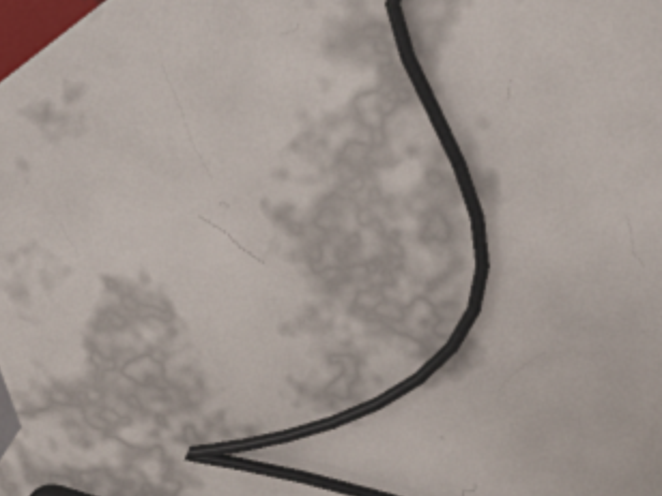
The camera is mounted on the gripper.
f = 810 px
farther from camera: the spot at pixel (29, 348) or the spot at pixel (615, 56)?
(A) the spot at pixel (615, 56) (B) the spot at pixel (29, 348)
B
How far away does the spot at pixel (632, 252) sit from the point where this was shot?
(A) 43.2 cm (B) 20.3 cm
B
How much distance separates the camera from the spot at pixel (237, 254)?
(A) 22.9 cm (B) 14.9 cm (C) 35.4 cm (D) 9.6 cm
A
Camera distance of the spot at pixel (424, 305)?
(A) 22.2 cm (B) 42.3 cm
A
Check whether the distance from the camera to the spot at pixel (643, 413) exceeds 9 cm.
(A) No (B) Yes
B
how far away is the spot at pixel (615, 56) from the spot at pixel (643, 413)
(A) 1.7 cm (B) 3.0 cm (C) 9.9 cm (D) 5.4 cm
C
